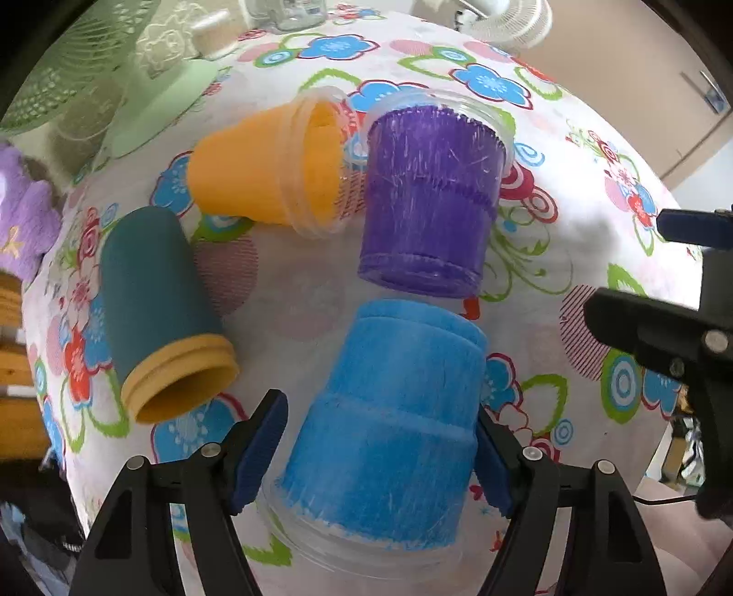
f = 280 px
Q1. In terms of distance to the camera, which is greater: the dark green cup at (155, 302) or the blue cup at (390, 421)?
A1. The dark green cup.

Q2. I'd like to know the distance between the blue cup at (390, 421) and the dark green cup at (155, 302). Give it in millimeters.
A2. 105 millimetres.

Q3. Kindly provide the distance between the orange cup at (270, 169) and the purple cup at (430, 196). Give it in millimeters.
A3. 62 millimetres.

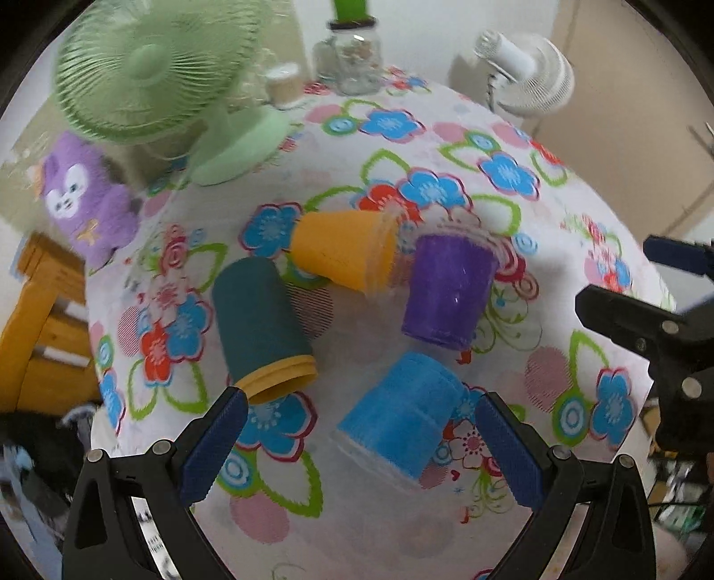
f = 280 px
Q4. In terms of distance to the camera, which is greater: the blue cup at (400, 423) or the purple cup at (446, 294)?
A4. The purple cup.

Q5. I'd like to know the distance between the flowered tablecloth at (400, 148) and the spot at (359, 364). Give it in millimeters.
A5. 261 millimetres.

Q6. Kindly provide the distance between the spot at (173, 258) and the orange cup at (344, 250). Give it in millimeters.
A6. 237 millimetres.

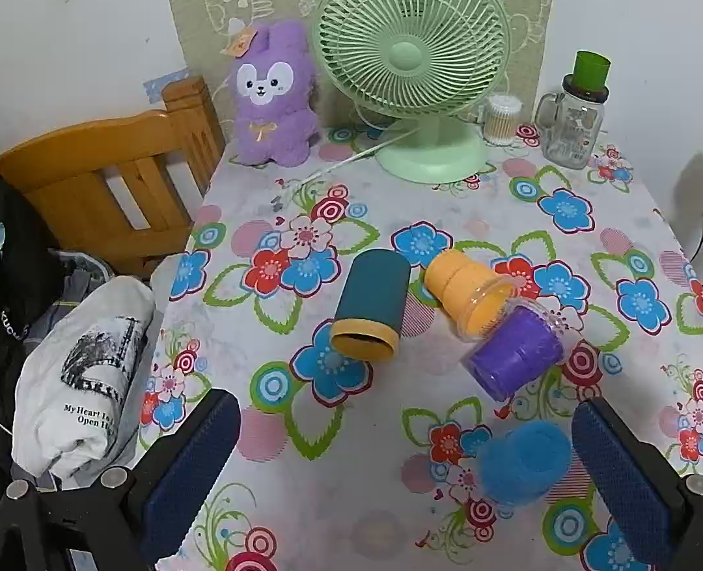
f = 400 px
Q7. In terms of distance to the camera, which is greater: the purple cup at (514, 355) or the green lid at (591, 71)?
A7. The green lid.

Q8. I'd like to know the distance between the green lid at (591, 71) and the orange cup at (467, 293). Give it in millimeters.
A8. 382 millimetres.

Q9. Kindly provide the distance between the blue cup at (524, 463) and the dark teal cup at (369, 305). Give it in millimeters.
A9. 197 millimetres.

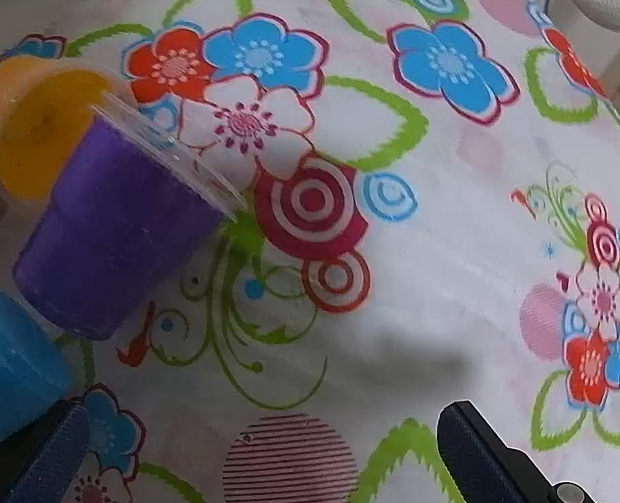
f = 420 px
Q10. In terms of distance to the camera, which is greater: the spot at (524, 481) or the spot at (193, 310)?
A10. The spot at (193, 310).

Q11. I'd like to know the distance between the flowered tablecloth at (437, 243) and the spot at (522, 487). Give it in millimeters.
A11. 132 millimetres.

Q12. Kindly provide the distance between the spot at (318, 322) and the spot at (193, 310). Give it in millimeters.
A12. 55 millimetres.

